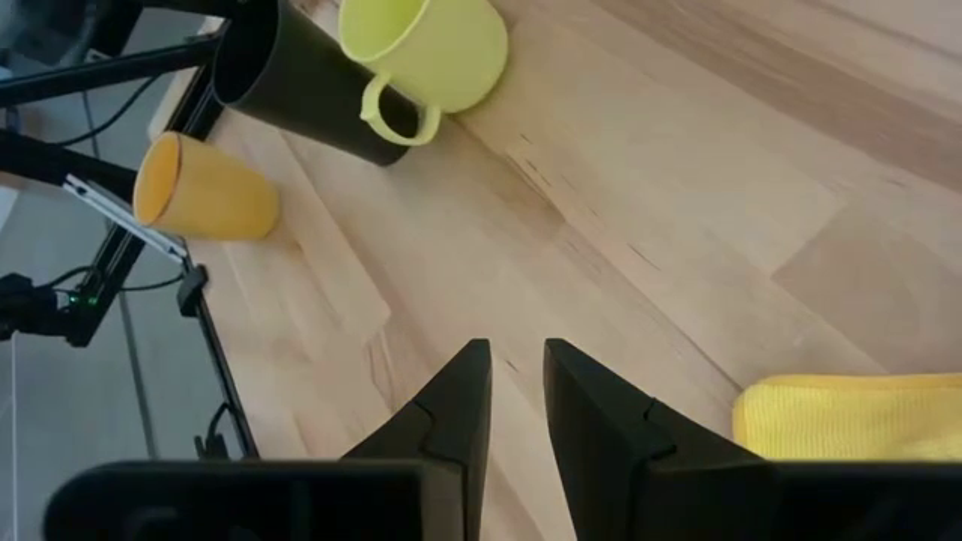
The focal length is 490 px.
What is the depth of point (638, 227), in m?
0.275
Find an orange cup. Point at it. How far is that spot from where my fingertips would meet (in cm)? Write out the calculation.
Where the fingertips would meet: at (523, 357), depth ≈ 10.9 cm
Orange cup: at (203, 187), depth ≈ 41.8 cm
Forward = object depth − fingertip depth = 41.8 − 10.9 = 30.9 cm
Right of the fingertips ≈ -24.5 cm
Down from the fingertips ≈ -9.3 cm
Total distance = √(forward² + right² + down²) = √(30.9² + (-24.5)² + (-9.3)²) = 40.5 cm
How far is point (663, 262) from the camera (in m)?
0.263
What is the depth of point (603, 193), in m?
0.291
